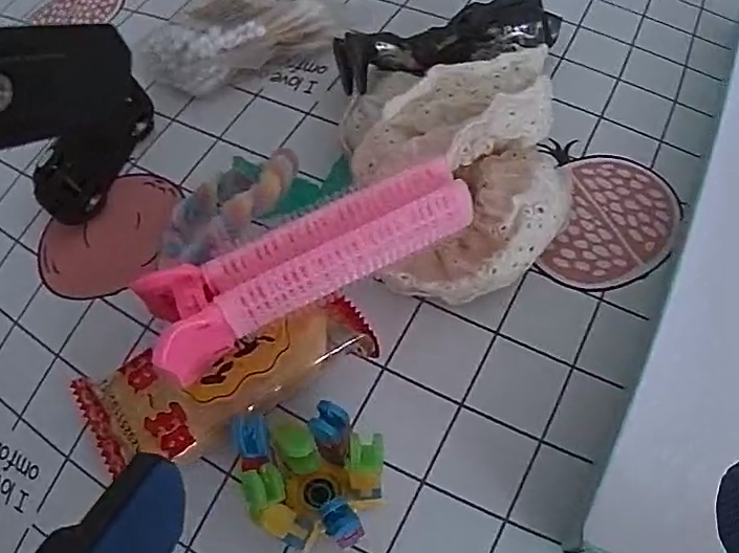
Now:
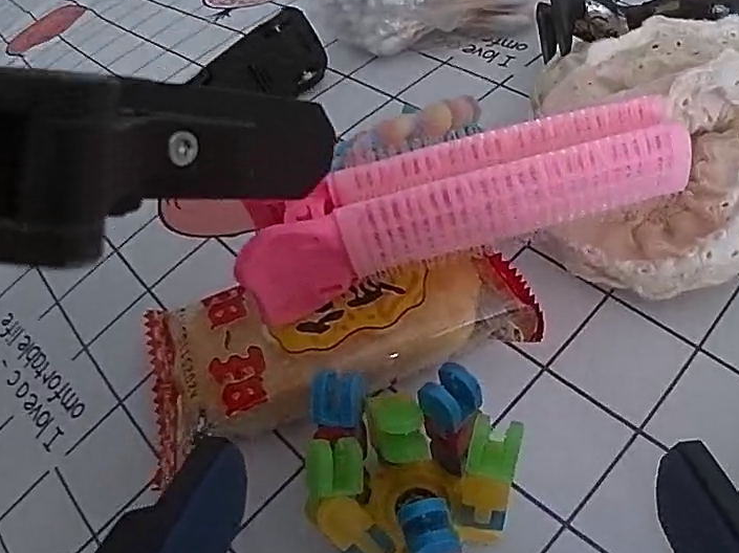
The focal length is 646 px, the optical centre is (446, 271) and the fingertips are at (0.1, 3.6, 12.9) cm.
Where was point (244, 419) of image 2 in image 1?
[181, 458]
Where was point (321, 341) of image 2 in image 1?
[222, 389]
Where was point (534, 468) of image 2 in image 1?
[393, 447]
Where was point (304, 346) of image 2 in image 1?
[211, 395]
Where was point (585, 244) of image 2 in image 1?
[399, 272]
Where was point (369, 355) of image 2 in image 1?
[261, 395]
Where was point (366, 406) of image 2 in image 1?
[270, 436]
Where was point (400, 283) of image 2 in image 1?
[270, 333]
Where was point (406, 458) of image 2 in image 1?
[309, 469]
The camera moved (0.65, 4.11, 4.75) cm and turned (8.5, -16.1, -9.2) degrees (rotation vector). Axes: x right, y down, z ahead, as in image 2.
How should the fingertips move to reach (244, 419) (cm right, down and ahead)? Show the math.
Match in image 1: (181, 458)
Lens distortion: too large to triangulate
Depth: about 13.8 cm
Right of the camera: about -4.5 cm
Down from the camera: about 3.3 cm
Offset = (right, down, depth) - fingertips = (-4.5, 3.3, 13.8) - (0.1, 3.6, 12.9) = (-4.6, -0.3, 0.9) cm
Would closing now pinch that exact spot? maybe
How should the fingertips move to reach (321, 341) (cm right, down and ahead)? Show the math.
Match in image 1: (222, 389)
Lens distortion: small
Without the rotation = (222, 389) rotated by (-8.5, 16.1, 9.2) degrees = (384, 459)
Parallax in y = 459 - 341 = 118 px
Pixels from centre = 459 - 271 = 188 px
Depth = (focal length * move down - pixels from centre * move ahead) / parallax = (646 * 4.11 - 188 * 4.75) / 118 = (2655.06 - 893) / 118 = 1762.06 / 118 = 14.9 cm
Right of the camera = (x - centre x) * depth / focal length = (321 - 446) * 14.9 / 646 = -2.9 cm
Down from the camera = (y - centre y) * depth / focal length = (341 - 271) * 14.9 / 646 = 1.6 cm
Offset = (right, down, depth) - fingertips = (-2.9, 1.6, 14.9) - (0.1, 3.6, 12.9) = (-3.0, -2.0, 2.0) cm
Would closing now pinch that exact spot? no
